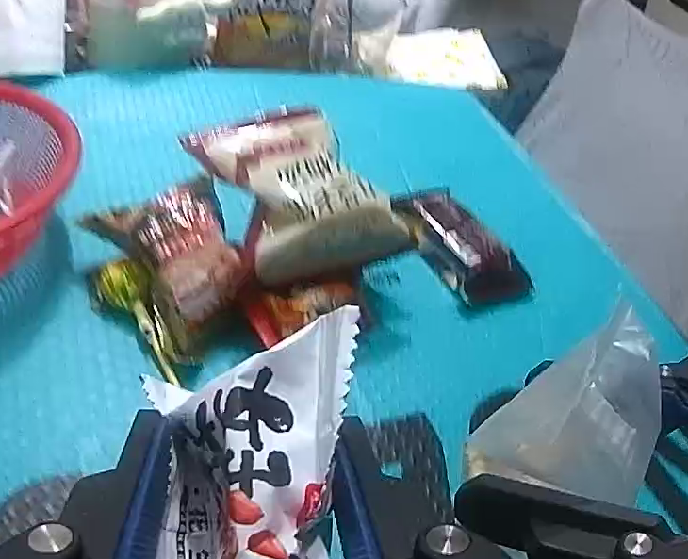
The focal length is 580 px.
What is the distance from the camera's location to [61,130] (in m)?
0.286

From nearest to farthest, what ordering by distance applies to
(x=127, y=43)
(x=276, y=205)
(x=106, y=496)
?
(x=106, y=496), (x=276, y=205), (x=127, y=43)

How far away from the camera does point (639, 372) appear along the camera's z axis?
0.469 ft

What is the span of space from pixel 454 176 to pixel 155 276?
29.7cm

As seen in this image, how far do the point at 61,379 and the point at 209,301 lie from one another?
0.077 m

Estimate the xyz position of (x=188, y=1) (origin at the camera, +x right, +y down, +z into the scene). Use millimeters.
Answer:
(-119, -227, 420)

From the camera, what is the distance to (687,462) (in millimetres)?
311

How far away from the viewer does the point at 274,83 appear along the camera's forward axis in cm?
48.2

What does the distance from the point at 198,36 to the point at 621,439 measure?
0.443 metres

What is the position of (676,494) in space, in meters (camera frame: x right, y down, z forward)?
(0.205, 0.124, 0.289)

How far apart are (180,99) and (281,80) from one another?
10.5 centimetres

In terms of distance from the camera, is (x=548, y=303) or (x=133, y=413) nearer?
(x=133, y=413)

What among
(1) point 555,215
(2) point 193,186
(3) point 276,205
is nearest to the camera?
(3) point 276,205

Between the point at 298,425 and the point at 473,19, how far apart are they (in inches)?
90.80

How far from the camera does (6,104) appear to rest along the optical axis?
30.3cm

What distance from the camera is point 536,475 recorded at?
0.129 metres

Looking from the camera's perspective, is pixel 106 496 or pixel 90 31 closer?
pixel 106 496

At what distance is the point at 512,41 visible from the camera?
1867 mm

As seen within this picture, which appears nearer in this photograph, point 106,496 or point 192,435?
point 106,496

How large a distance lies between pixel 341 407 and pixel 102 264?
233mm

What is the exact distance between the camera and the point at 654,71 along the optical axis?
68.4cm

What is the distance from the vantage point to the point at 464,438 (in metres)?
0.280

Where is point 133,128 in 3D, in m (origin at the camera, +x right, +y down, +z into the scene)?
(-0.149, -0.110, 0.388)
